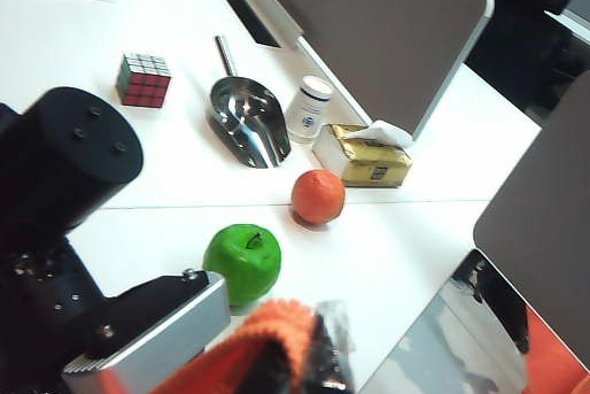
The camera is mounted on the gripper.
[request] If the picture were mirrored vertically, on which side of the orange fruit at (317,195) would the puzzle cube at (144,80) show up, left or right?
[reply] Left.
[request] Does nudging the puzzle cube at (144,80) on its left side, as the camera sees it, move it farther or closer, relative to the orange fruit at (317,195)?
[reply] Closer.
